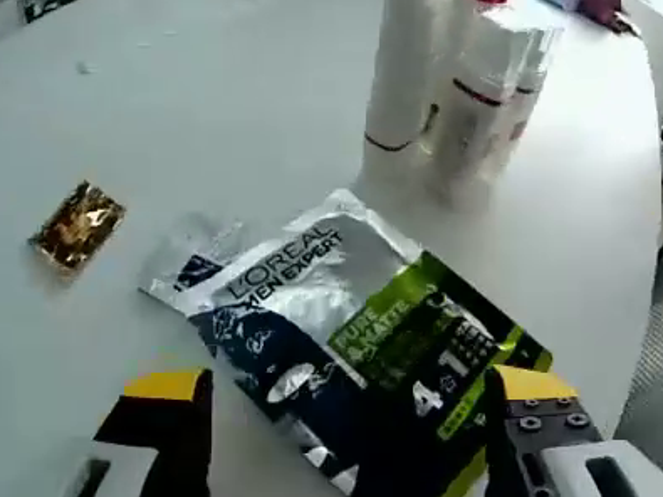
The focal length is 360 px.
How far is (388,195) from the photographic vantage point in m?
0.216

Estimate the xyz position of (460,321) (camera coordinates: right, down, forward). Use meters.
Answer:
(0.065, 0.038, 0.170)

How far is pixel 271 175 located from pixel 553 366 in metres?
0.204

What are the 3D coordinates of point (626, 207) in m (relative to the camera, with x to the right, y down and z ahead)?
(0.250, -0.027, 0.223)

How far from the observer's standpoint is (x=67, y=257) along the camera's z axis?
0.592ft

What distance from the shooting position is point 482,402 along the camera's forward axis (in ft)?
0.479

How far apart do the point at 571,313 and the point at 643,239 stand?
0.404 ft

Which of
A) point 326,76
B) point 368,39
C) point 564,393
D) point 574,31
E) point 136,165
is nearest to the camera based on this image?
point 564,393

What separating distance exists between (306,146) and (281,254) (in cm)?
9.1

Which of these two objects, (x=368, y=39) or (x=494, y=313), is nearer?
(x=494, y=313)

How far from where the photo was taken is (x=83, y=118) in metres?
0.264

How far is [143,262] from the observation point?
184mm

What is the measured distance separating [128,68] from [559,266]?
1.480 ft

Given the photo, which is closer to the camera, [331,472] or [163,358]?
[331,472]

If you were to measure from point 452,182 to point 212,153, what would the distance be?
16.3cm

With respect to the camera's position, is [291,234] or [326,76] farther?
[326,76]

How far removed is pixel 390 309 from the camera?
17.4 cm

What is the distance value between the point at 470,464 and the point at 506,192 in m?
0.178

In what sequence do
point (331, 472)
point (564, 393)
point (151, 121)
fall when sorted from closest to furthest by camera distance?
1. point (564, 393)
2. point (331, 472)
3. point (151, 121)

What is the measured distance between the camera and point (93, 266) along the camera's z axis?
0.590ft

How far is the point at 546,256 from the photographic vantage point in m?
0.195

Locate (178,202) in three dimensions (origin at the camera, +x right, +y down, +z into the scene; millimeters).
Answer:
(-97, -27, 209)

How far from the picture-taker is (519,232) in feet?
0.672
